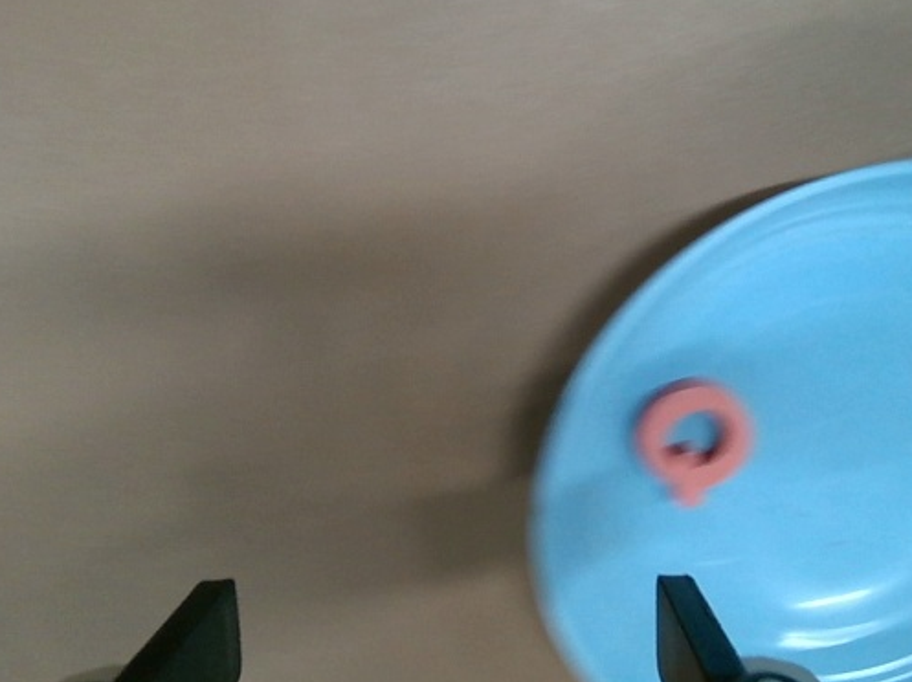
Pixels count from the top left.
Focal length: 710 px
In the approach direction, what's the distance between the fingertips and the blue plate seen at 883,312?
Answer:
4.4 centimeters.
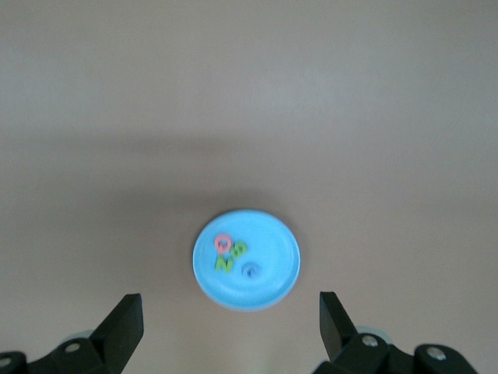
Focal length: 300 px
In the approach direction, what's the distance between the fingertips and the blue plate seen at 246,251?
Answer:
39.6 centimeters.
